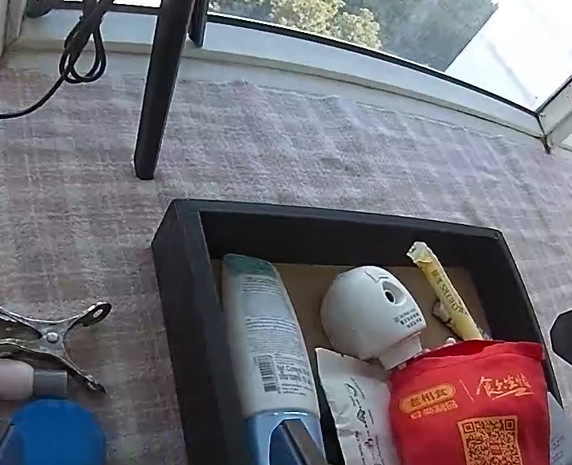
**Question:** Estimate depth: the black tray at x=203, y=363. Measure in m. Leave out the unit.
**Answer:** 0.226

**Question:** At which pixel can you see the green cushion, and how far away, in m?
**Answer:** Can't see any green cushion.

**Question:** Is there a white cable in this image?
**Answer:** No.

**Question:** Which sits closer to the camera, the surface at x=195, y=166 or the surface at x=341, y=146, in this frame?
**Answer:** surface at x=195, y=166

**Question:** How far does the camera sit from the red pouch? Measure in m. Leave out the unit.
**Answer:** 0.225

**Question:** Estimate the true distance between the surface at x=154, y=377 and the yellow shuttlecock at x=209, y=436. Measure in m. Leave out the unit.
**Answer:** Not in view.

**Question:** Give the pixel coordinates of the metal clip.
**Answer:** x=27, y=332

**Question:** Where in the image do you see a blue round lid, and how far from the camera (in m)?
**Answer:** x=59, y=443, 0.193 metres

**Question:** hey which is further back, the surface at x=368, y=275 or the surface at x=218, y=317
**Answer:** surface at x=368, y=275

